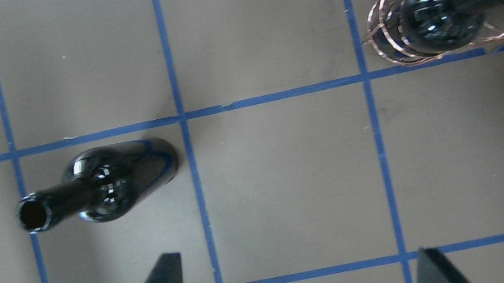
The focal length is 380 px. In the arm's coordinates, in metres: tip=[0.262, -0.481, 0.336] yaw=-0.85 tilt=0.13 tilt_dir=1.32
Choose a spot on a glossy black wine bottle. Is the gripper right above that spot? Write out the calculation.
Glossy black wine bottle: pixel (110, 178)
Spot straight below the gripper: (297, 163)
Gap right in the image ≈ -0.164 m
Gap up in the image ≈ 0.009 m (measured in the arm's xy plane; from this camera angle, the point appears below the landing spot)
Image right, in the arm's axes = (cos(yaw), sin(yaw)) = (cos(-0.85), sin(-0.85)) = (0.660, -0.751)
Image up, in the arm's axes = (-sin(yaw), cos(yaw)) = (0.751, 0.660)
Move = gap right × image right + gap up × image up = -0.164 × (0.660, -0.751) + 0.009 × (0.751, 0.660) = (-0.101, 0.129) m
Target = tip + move = (0.262, -0.481) + (-0.101, 0.129) = (0.161, -0.352) m
Distance to move = √((-0.101)² + 0.129²) = 0.164 m
Lined up (within 0.02 m)? 0.164 ≥ 0.02, so no
